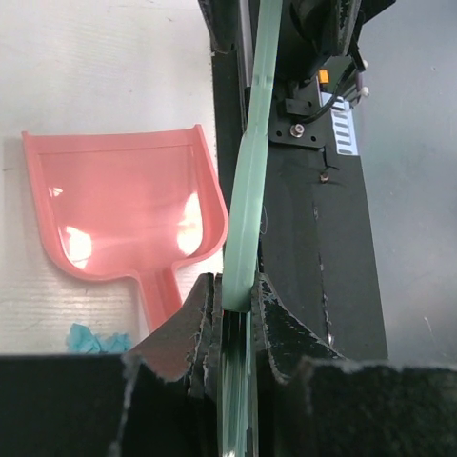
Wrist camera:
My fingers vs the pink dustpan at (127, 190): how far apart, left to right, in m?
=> Left 0.095 m
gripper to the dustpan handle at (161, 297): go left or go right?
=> Left
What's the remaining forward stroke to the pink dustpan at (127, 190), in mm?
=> About 161 mm
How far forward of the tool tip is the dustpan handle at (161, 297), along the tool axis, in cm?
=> About 7.4 cm
